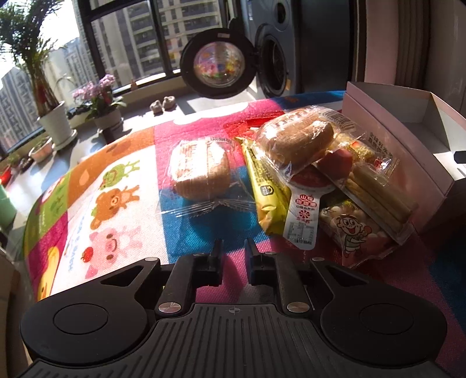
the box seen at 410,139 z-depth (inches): 5.4
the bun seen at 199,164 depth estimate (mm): 198
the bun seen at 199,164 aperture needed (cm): 5.5
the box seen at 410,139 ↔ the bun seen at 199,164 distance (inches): 7.5
